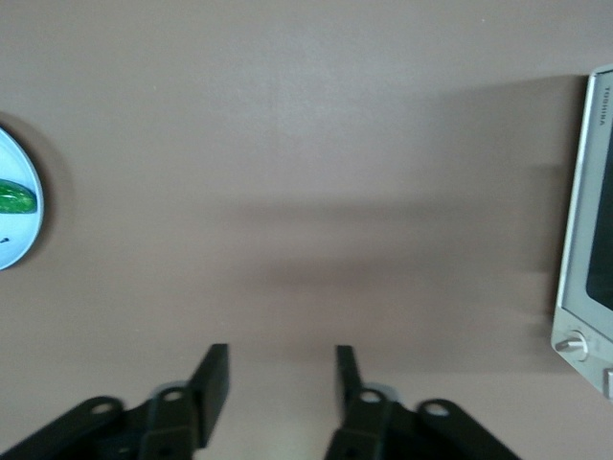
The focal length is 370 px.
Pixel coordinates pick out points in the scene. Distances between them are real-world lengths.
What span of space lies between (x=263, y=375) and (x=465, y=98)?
48.1cm

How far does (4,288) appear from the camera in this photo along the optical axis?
543mm

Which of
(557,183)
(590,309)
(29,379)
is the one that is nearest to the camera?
(590,309)

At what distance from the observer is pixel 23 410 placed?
23.21 inches

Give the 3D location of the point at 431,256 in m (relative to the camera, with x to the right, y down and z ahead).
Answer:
(0.168, 0.036, 0.513)

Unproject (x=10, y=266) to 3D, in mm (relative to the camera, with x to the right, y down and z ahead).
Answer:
(-440, 53, 534)

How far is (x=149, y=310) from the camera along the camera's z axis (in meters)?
0.54

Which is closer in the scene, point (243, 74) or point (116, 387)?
point (243, 74)

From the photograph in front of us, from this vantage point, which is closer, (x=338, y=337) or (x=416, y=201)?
(x=416, y=201)

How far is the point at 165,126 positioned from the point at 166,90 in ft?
0.15

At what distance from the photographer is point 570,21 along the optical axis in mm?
440

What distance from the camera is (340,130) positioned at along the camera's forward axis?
1.569ft

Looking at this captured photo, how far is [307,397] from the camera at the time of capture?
56.6 cm

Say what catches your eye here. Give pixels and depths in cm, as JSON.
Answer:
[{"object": "control knob", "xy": [572, 346], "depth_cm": 46.0}, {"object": "oven door", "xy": [586, 220], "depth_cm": 44.7}]

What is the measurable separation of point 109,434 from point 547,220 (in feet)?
1.82

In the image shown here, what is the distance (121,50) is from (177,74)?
0.250 feet

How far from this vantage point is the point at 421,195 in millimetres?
497

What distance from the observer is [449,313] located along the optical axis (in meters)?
0.53
